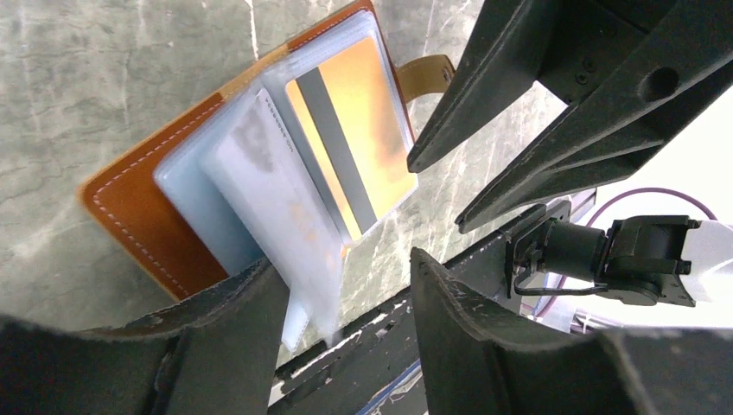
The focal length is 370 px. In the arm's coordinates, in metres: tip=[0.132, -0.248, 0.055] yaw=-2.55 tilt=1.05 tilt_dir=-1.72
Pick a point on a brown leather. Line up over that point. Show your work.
Brown leather: at (423, 73)
Spot straight below the gripper: (322, 245)
Gap right in the picture ≈ 0.083 m
Gap up in the picture ≈ 0.080 m
Picture right, in the arm's axes = (cos(yaw), sin(yaw)) = (cos(-2.55), sin(-2.55)) = (-0.830, -0.558)
Picture up, in the arm's axes = (-sin(yaw), cos(yaw)) = (0.558, -0.830)
Move = gap right × picture right + gap up × picture up = 0.083 × (-0.830, -0.558) + 0.080 × (0.558, -0.830) = (-0.024, -0.113) m
Target = tip + move = (0.132, -0.248) + (-0.024, -0.113) = (0.108, -0.361) m
Length of the move = √((-0.024)² + (-0.113)²) = 0.116 m
Already lined up (within 0.02 m)? 0.116 ≥ 0.02, so no
